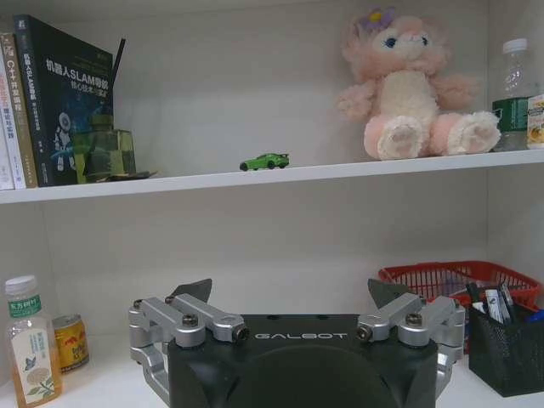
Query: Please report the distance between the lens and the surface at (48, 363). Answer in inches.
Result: From the lens, the surface at (48, 363) is about 21.1 inches away.
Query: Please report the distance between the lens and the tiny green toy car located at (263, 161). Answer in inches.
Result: From the lens, the tiny green toy car located at (263, 161) is about 20.3 inches away.
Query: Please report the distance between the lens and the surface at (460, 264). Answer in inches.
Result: From the lens, the surface at (460, 264) is about 28.2 inches away.
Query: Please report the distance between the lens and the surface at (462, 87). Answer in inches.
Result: From the lens, the surface at (462, 87) is about 22.2 inches away.
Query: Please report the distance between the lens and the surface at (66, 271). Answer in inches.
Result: From the lens, the surface at (66, 271) is about 29.2 inches away.
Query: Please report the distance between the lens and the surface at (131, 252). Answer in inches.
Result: From the lens, the surface at (131, 252) is about 28.9 inches away.
